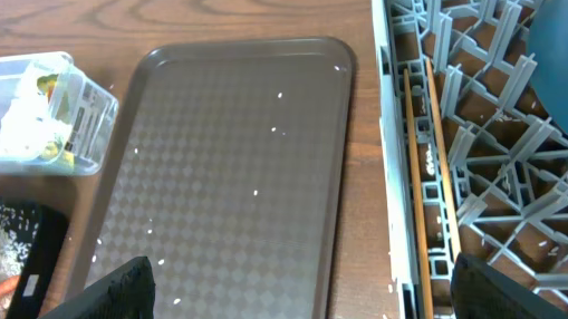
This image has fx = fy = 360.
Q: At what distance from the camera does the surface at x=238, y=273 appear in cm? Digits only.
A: 37.5
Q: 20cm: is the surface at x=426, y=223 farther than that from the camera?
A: Yes.
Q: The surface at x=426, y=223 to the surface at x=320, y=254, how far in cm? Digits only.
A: 10.5
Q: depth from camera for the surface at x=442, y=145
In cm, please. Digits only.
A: 33.2
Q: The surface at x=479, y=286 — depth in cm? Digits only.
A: 7.4
